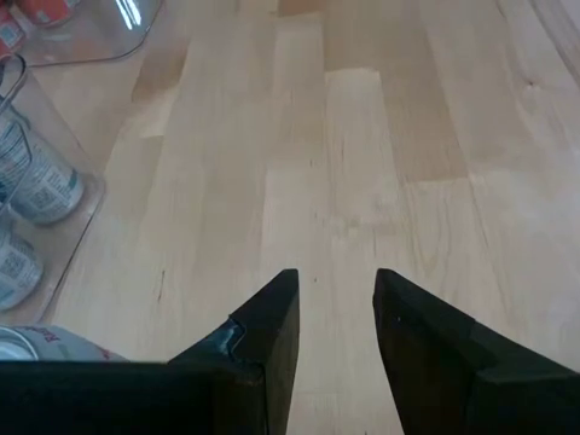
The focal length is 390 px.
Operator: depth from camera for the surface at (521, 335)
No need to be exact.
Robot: 20 cm.
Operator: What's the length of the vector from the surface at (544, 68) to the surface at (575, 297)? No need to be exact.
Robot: Somewhere around 19 cm.
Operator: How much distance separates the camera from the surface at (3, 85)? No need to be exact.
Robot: It's roughly 25 cm from the lens.
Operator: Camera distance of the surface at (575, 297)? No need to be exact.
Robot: The surface at (575, 297) sits about 21 cm away.
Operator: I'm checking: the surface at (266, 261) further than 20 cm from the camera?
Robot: Yep
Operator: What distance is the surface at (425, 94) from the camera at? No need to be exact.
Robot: 31 cm.
